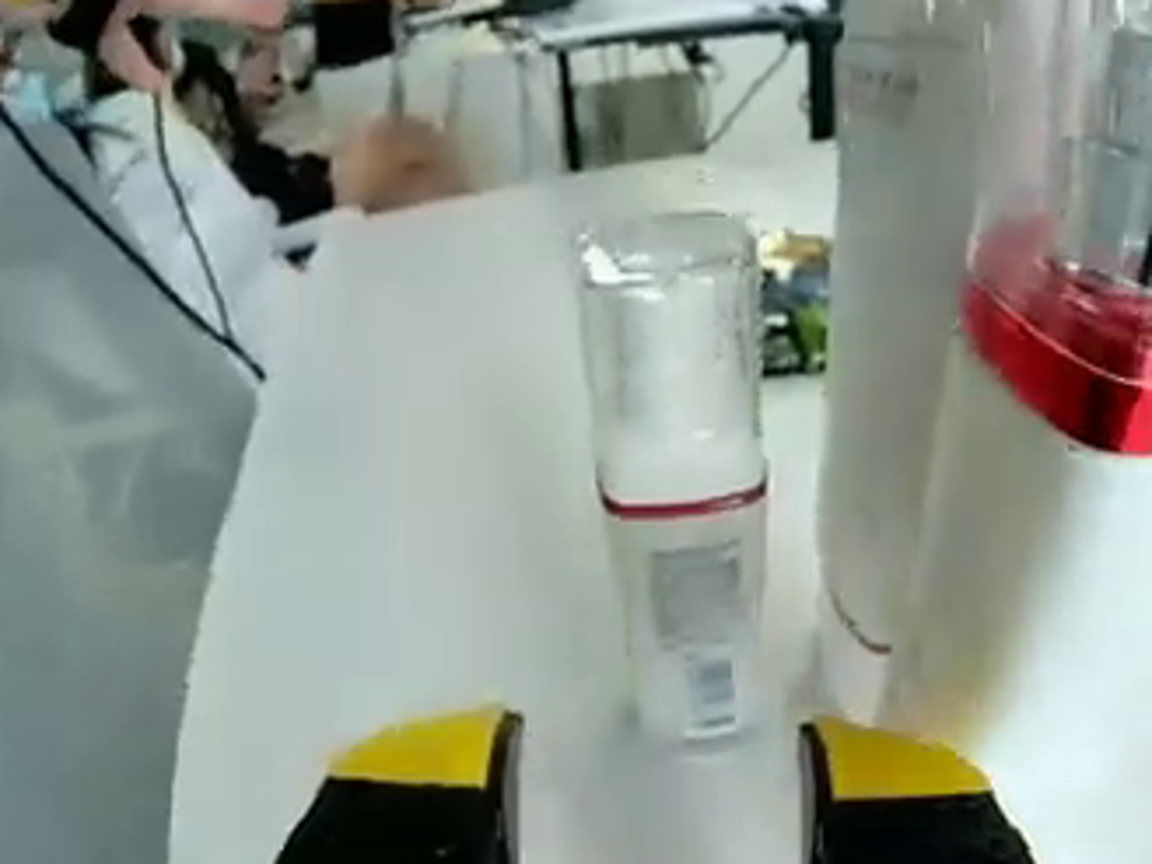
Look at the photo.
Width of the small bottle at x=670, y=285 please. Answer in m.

0.027 m.

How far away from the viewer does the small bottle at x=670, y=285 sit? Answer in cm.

10.4 cm.

